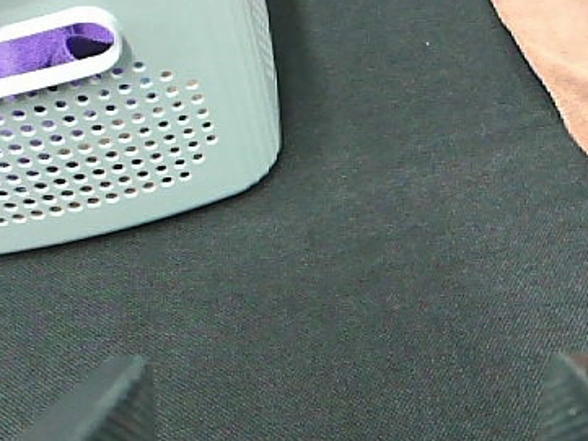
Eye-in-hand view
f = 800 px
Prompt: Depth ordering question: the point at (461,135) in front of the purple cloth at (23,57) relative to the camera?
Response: Nope.

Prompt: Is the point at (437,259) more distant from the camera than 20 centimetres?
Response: Yep.

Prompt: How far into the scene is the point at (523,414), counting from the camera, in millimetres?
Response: 373 millimetres.

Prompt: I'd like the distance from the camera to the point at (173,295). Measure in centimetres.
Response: 44.9 centimetres.

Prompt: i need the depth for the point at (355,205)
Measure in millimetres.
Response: 467 millimetres.

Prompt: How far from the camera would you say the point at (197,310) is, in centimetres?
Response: 44.1 centimetres.

